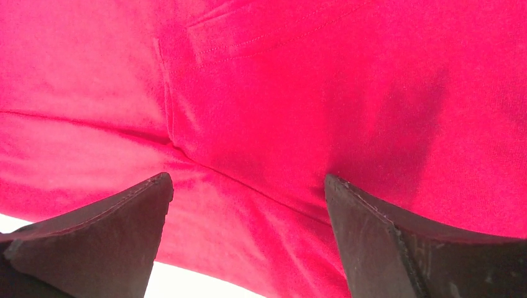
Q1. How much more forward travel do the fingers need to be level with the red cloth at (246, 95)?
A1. About 3.0 centimetres.

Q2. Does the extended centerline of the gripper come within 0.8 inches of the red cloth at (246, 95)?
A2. No.

